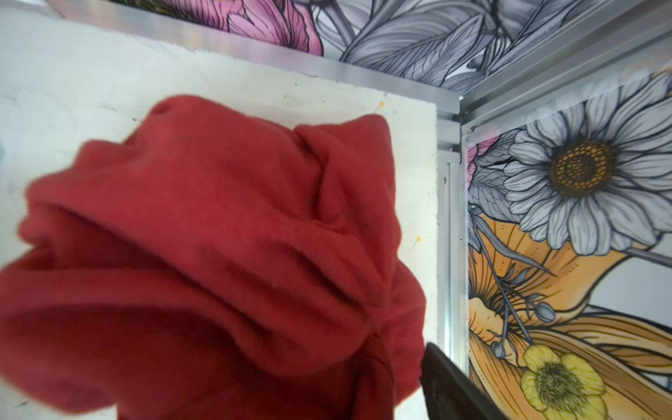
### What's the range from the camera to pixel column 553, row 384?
198 mm

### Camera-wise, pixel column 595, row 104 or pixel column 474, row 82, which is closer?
pixel column 595, row 104

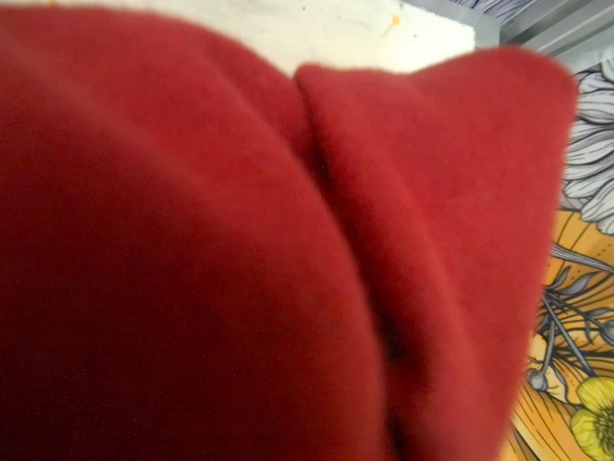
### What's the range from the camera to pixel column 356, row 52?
134 mm

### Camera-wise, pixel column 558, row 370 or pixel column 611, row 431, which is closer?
pixel column 611, row 431

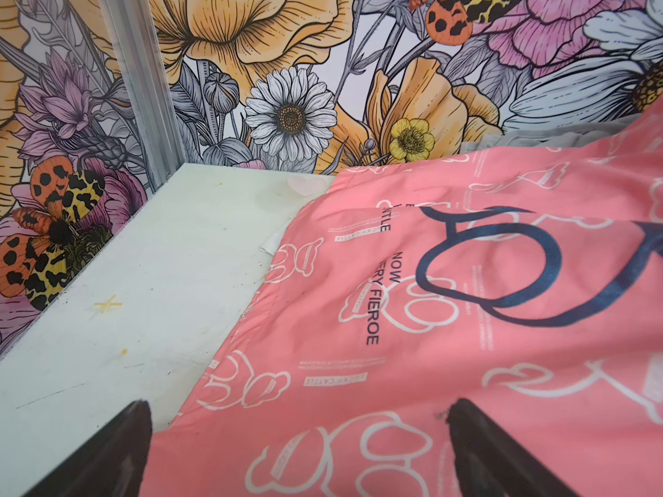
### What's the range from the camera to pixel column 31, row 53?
250 mm

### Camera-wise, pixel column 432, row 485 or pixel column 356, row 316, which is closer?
pixel column 432, row 485

